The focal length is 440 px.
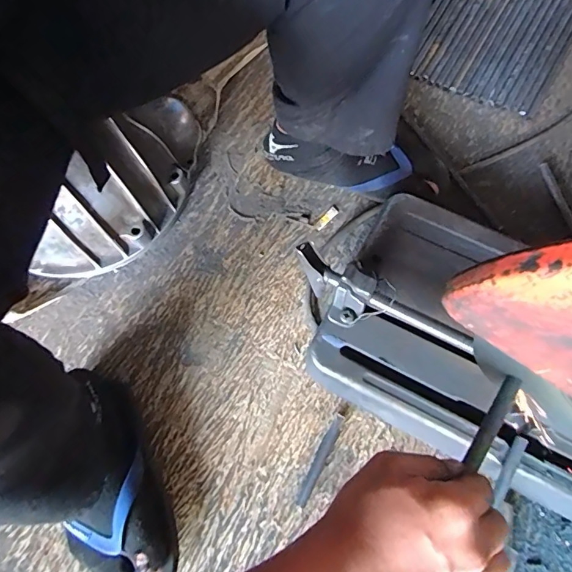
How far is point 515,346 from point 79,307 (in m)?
0.544

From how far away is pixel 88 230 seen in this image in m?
0.559

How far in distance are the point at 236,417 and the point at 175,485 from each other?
103 millimetres

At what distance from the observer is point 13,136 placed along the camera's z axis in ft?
1.086

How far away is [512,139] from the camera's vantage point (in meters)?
0.667

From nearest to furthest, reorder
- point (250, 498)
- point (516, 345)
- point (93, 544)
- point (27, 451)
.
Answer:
point (516, 345)
point (27, 451)
point (93, 544)
point (250, 498)

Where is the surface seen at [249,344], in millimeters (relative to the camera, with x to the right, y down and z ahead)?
(-47, 77, 579)

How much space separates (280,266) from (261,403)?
0.607ft

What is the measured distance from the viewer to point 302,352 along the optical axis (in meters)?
0.571

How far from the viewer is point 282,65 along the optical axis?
41.6 cm

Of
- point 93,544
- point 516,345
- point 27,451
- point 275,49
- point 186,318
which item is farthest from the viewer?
point 186,318

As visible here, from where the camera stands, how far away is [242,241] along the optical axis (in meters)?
0.629

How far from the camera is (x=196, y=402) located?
557 mm

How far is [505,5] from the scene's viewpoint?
738mm

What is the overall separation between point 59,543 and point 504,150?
785 mm

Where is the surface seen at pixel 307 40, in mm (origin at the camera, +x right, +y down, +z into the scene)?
(17, -194, 350)

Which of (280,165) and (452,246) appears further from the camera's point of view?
(280,165)

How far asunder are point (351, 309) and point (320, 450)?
0.173m

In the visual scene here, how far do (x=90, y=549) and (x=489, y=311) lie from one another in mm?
475

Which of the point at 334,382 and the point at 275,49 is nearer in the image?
the point at 275,49

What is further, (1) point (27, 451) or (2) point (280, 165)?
(2) point (280, 165)

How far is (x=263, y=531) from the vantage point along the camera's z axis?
1.660 ft

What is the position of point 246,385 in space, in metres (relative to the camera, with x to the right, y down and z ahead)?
(-0.050, 0.126, 0.561)
